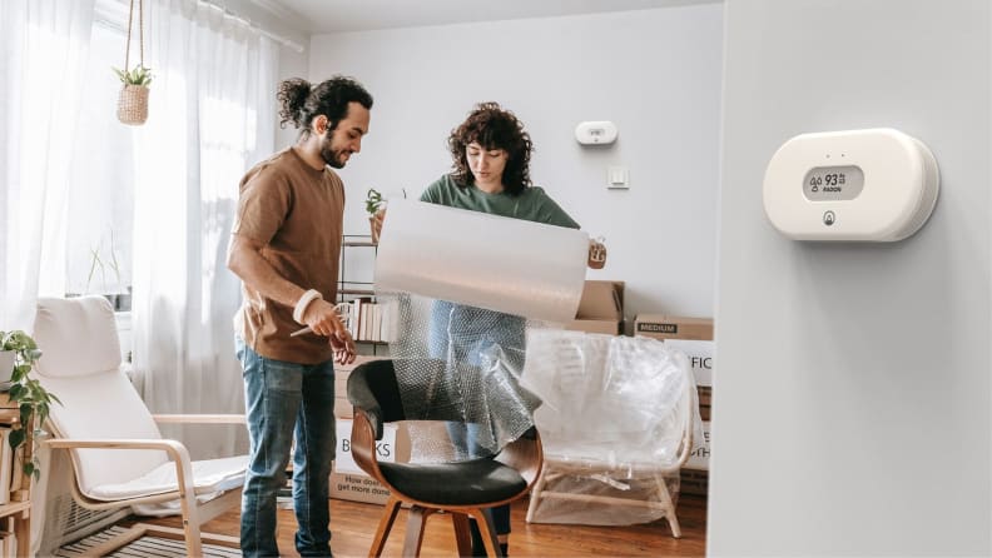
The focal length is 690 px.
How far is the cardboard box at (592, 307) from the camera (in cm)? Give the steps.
Endpoints: (566, 325), (623, 325)
Actual span ≈ 26.5 cm
Apparent span = 623 − 566 = 57 px
Depth = focal length × actual span / apparent span = 690 × 26.5 / 57 = 320.8 cm
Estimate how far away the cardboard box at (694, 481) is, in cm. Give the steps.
Endpoints: (680, 483), (708, 483)
Actual span ≈ 13.0 cm
Apparent span = 708 − 680 = 28 px
Depth = focal length × actual span / apparent span = 690 × 13.0 / 28 = 320.4 cm
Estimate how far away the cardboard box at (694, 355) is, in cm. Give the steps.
Endpoints: (664, 342), (713, 342)
Actual span ≈ 21.4 cm
Apparent span = 713 − 664 = 49 px
Depth = focal length × actual span / apparent span = 690 × 21.4 / 49 = 301.3 cm
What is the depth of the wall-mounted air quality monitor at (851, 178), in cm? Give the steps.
Endpoints: (762, 185), (941, 185)
Actual span ≈ 11.8 cm
Apparent span = 941 − 762 = 179 px
Depth = focal length × actual span / apparent span = 690 × 11.8 / 179 = 45.5 cm
